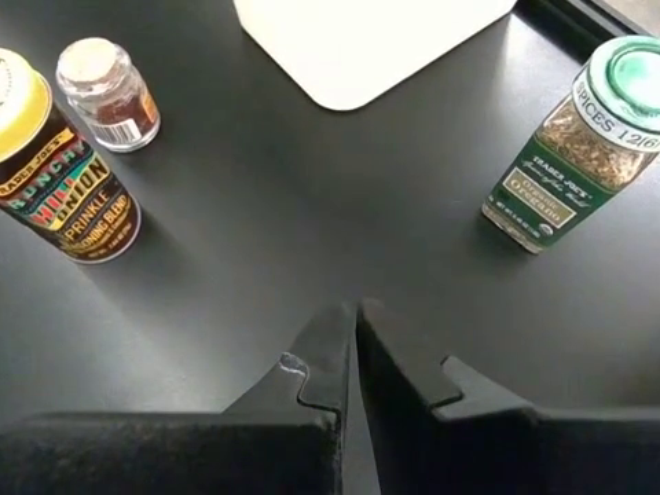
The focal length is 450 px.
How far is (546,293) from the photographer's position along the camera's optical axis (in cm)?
24.4

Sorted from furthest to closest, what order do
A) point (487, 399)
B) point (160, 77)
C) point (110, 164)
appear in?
point (160, 77)
point (110, 164)
point (487, 399)

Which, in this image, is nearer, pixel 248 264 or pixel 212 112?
pixel 248 264

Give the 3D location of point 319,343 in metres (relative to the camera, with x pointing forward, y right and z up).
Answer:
(0.080, -0.002, -0.017)

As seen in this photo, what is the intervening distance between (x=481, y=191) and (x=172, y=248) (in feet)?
0.597

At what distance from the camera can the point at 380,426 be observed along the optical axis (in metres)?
0.083

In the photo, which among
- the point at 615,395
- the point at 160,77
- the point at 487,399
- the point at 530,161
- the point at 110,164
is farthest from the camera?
the point at 160,77

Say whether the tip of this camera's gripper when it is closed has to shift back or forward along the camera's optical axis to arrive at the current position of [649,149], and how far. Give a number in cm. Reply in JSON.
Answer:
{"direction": "forward", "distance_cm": 5.5}

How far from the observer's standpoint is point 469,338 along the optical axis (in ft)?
0.766

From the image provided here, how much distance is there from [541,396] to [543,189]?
4.02 inches

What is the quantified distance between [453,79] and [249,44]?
141 mm

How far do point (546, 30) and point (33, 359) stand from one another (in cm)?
38.2

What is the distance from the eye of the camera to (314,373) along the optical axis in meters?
0.068

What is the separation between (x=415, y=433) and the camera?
0.214ft

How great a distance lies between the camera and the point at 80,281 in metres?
0.239

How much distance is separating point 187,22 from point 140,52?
0.041m

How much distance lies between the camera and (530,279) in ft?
0.809

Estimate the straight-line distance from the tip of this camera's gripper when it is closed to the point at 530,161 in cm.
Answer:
13.6

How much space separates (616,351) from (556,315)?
34 mm

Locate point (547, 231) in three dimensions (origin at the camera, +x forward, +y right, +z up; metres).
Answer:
(0.226, 0.109, 0.008)

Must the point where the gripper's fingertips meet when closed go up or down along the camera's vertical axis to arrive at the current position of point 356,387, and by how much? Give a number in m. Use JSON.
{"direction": "down", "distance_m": 0.051}

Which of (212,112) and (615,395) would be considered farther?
(212,112)

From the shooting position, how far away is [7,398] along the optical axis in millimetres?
216

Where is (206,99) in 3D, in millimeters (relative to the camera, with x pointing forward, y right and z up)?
(288, -80, 96)

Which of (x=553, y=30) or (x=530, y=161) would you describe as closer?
(x=530, y=161)

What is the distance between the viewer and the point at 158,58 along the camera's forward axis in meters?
0.300

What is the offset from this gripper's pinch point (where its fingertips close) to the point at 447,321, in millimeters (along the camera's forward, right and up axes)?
(127, 54, -21)
